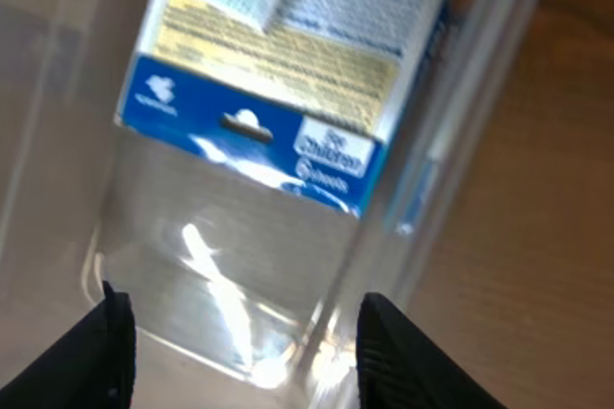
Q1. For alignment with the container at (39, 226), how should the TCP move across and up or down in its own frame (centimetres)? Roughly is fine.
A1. 10 to the left and 7 down

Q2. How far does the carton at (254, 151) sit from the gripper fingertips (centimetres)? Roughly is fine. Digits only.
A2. 11

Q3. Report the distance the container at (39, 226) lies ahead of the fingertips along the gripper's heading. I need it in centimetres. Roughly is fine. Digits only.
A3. 15

